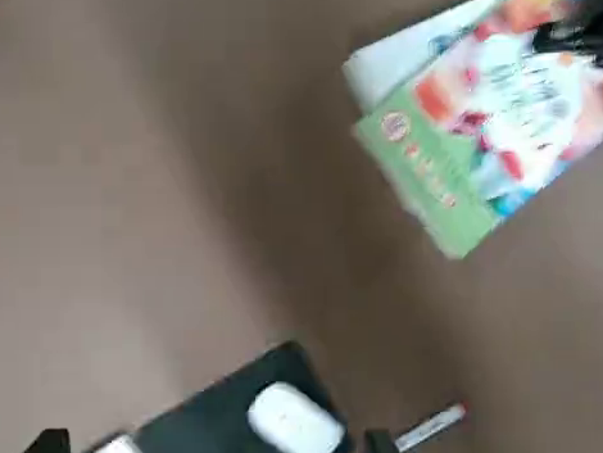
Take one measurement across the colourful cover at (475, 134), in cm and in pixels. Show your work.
Physical size ≈ 21.9 cm
Edge pixels: (400, 196), (572, 55)
Apparent size = √((572 − 400)² + (196 − 55)²) = 222 px
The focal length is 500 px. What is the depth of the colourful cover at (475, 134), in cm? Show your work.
Distance = focal length × physical size / apparent size = 500 × 21.9 / 222 = 49.3 cm
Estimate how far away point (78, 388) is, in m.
0.54
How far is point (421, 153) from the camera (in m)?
0.50
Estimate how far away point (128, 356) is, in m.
0.54
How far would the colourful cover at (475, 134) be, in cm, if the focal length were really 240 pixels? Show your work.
Distance = focal length × physical size / apparent size = 240 × 21.9 / 222 = 23.7 cm
